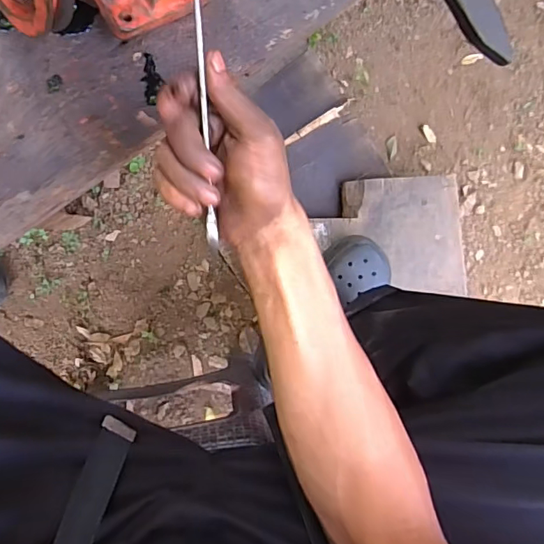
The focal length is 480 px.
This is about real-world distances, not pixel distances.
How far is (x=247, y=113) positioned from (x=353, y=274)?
51.2cm

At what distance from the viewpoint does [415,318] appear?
0.59 metres

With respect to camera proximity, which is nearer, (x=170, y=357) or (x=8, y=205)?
(x=8, y=205)

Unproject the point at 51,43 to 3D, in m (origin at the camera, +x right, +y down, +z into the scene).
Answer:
(-0.194, -0.202, 0.378)

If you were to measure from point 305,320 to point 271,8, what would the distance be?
0.922 feet

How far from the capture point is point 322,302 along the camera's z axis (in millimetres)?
350

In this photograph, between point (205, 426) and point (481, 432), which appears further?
point (205, 426)

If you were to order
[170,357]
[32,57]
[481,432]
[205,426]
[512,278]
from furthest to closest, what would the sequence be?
[512,278] > [170,357] > [205,426] > [481,432] > [32,57]

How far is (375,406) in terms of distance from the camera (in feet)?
1.19

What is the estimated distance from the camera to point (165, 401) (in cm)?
86.9

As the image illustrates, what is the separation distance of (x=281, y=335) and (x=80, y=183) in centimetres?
21.7

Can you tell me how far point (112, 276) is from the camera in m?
0.83

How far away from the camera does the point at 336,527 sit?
375mm

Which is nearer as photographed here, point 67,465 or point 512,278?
point 67,465

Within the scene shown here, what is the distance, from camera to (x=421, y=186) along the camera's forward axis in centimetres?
84.8

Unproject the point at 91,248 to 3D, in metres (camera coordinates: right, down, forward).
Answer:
(-0.320, -0.044, 0.816)

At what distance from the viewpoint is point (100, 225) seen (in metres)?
0.82

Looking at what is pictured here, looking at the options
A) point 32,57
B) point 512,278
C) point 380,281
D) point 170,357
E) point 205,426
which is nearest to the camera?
point 32,57

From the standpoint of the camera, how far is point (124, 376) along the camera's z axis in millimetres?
846

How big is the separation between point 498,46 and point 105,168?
36.9cm

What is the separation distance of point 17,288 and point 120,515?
540 mm

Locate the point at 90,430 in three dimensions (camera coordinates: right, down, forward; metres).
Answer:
(-0.157, 0.132, 0.419)

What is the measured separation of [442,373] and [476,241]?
1.817 ft
